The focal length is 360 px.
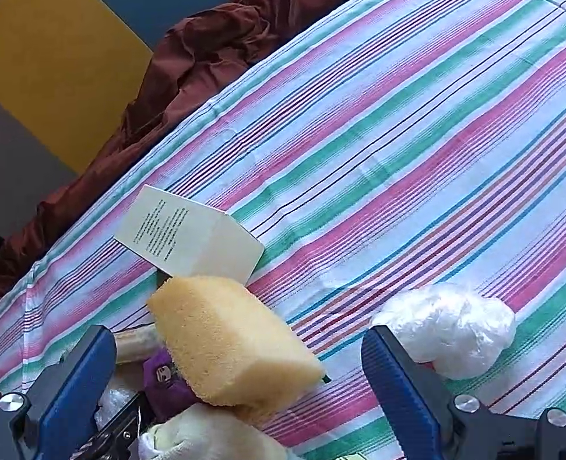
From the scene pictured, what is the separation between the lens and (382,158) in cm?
24.0

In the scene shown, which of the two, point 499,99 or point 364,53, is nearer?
point 499,99

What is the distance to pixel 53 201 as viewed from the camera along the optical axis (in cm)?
41.0

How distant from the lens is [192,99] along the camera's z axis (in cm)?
43.0

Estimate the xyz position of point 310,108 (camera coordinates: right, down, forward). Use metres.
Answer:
(0.025, -0.103, 0.295)

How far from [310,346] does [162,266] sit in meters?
0.10

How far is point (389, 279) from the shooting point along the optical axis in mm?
200

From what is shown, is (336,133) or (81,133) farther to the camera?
(81,133)

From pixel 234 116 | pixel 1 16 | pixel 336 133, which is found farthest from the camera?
pixel 1 16

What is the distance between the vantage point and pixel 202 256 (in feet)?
0.69

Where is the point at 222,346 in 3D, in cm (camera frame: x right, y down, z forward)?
(-2.4, 4.7, 13.9)

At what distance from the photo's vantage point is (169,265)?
0.709 ft

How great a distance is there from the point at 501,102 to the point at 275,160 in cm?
18.3

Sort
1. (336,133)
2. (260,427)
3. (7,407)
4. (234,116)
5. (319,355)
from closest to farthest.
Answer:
1. (7,407)
2. (260,427)
3. (319,355)
4. (336,133)
5. (234,116)

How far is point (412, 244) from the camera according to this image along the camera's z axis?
203 mm

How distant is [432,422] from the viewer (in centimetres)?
6.9

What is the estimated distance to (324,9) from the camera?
447 millimetres

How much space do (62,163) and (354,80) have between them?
2.820 feet

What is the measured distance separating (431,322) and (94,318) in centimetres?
29.6

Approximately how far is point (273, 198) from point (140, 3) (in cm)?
71.1

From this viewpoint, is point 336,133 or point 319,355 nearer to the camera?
point 319,355

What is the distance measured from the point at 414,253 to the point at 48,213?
1.461ft

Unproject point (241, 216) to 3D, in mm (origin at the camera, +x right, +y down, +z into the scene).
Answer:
(-32, -10, 276)
